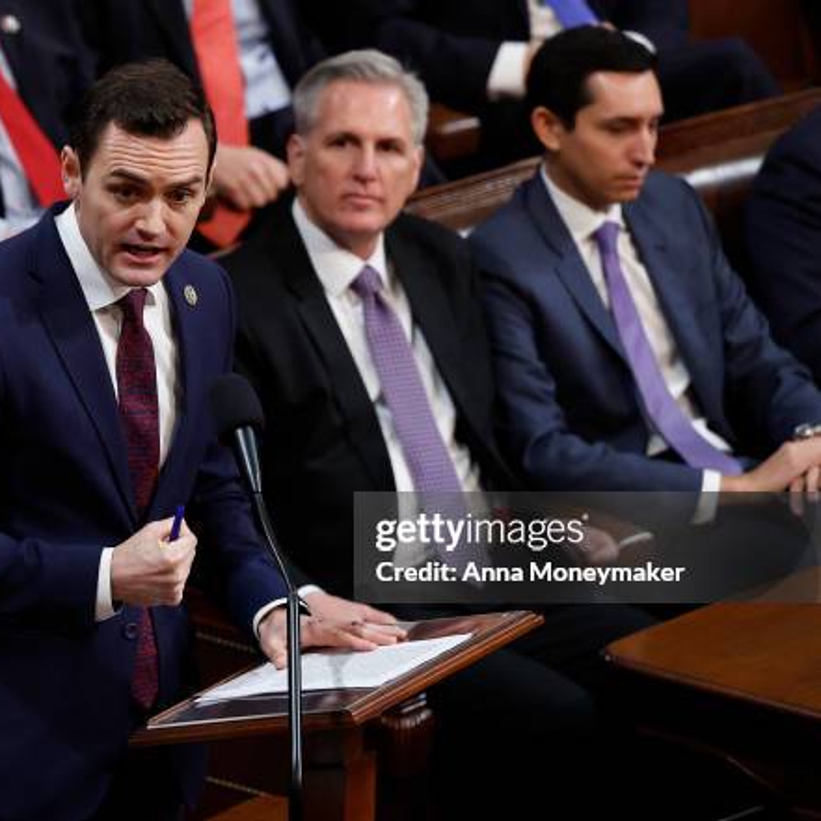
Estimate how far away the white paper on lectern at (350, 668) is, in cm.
991.6
